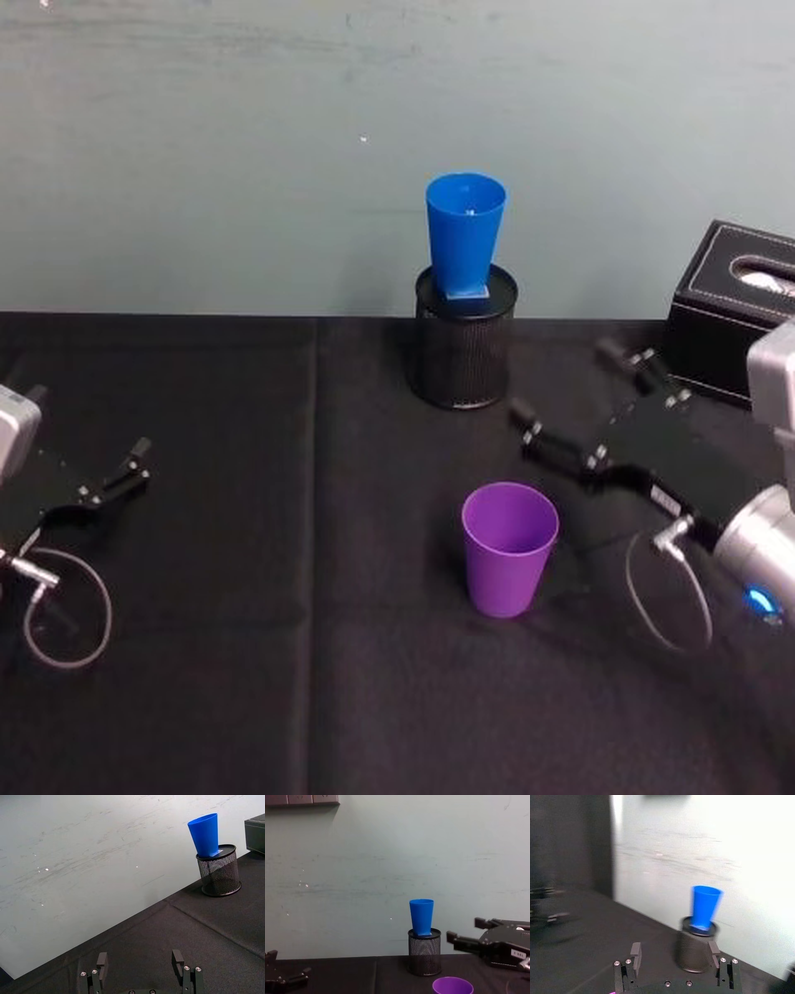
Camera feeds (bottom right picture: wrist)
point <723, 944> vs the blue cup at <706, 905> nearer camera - The blue cup at <706, 905>.
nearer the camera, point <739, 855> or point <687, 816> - Point <739, 855>.
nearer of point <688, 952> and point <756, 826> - Point <688, 952>.
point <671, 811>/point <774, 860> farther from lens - Point <671, 811>.
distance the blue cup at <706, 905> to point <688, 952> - 0.11 m.
